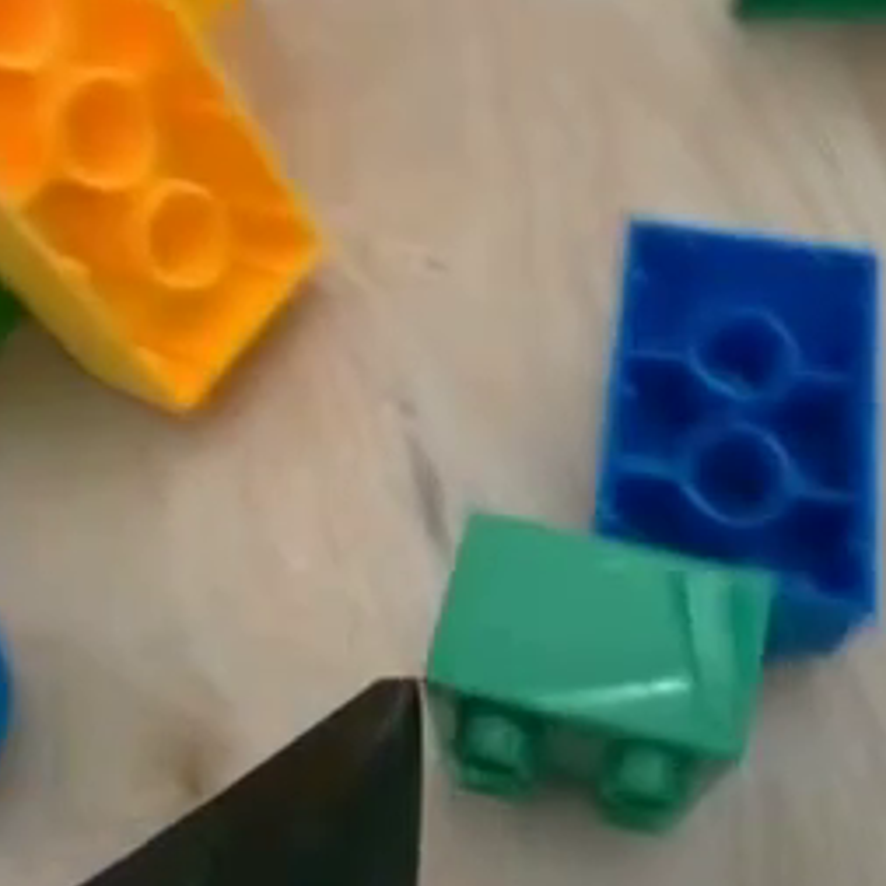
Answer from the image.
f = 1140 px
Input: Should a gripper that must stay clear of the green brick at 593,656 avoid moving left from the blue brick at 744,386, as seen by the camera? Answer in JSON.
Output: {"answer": "yes"}
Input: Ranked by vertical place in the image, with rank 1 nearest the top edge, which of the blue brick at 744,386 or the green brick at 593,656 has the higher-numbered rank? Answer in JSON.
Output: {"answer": "the green brick"}
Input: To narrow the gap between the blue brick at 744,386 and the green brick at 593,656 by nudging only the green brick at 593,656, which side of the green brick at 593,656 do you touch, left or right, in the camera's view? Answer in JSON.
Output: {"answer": "left"}
